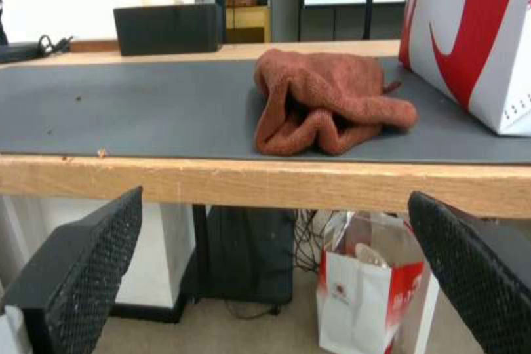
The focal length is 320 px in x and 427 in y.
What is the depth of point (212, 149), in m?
0.24
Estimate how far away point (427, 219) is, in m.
0.11
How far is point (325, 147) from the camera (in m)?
0.22
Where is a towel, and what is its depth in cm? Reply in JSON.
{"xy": [326, 101], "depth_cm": 21.4}
